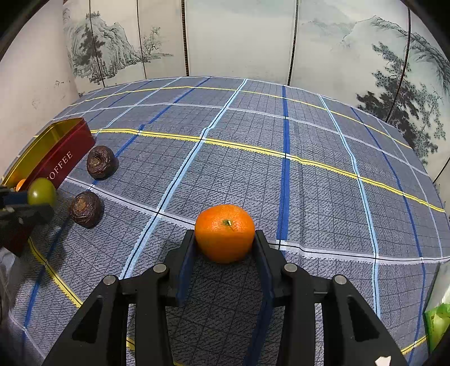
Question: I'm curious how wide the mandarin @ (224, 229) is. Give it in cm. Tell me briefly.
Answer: Maybe 3.7 cm.

